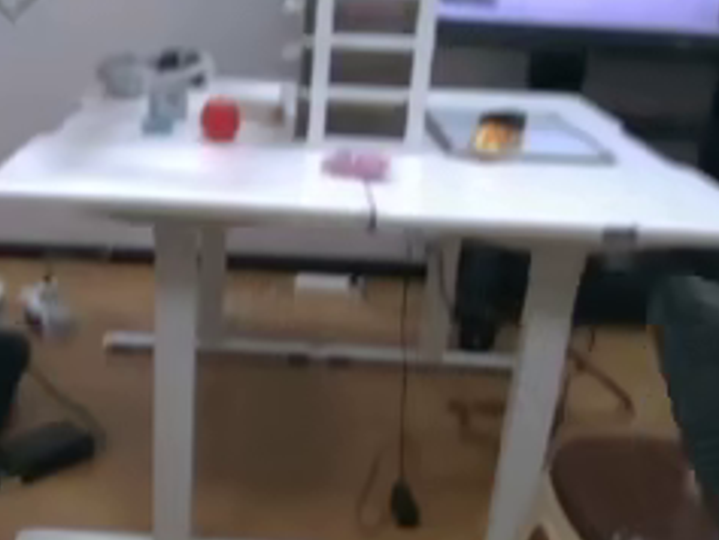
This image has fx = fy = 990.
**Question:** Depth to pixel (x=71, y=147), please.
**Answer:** 1.7 m

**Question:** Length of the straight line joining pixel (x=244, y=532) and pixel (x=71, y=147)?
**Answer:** 0.8 m

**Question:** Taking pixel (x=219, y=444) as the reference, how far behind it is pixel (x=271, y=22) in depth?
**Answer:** 0.9 m

